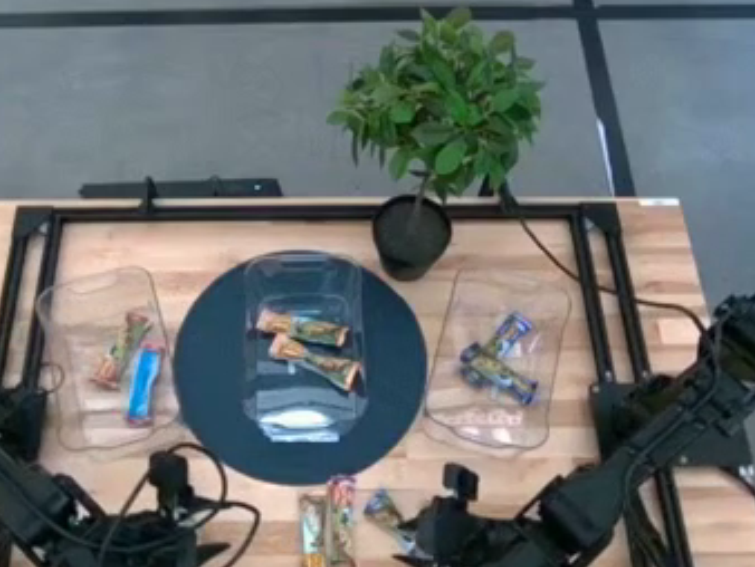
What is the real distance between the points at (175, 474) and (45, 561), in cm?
16.0
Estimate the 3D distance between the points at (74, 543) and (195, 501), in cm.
15.2
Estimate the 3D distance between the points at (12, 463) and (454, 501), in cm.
49.4
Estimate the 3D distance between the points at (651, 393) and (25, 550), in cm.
74.3
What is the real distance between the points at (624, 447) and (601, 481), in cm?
4.0
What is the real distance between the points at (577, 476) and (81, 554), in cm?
49.8
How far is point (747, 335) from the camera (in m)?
0.67
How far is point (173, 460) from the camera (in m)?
0.81
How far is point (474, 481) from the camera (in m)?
0.86
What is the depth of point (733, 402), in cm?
63.3
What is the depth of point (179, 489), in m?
0.81
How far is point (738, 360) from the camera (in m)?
0.70
